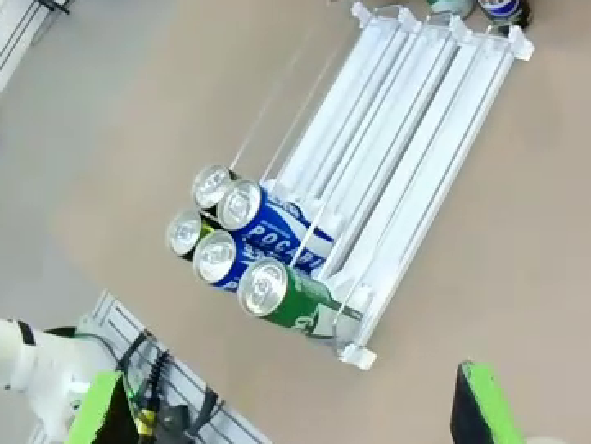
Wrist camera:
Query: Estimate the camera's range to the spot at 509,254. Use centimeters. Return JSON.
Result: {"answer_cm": 53.0}
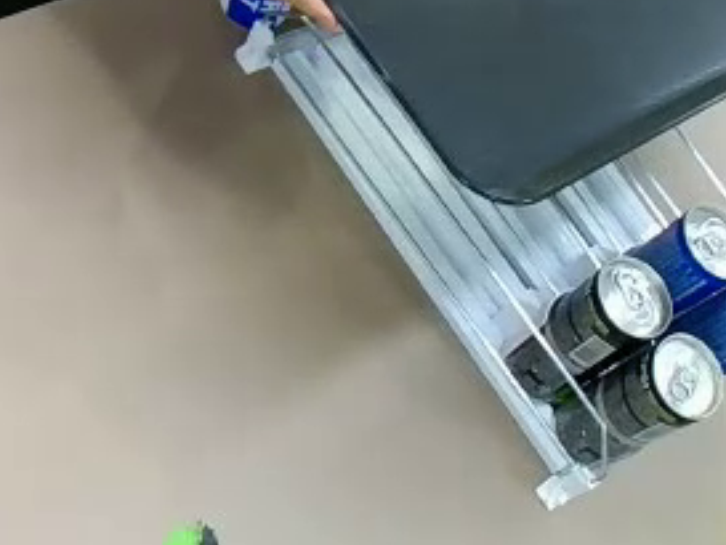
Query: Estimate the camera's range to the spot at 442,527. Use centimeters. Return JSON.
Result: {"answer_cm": 57.5}
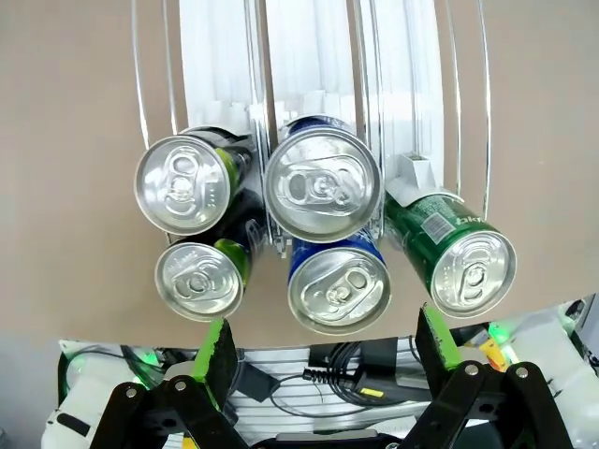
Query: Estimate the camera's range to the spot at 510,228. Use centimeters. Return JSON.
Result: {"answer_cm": 29.9}
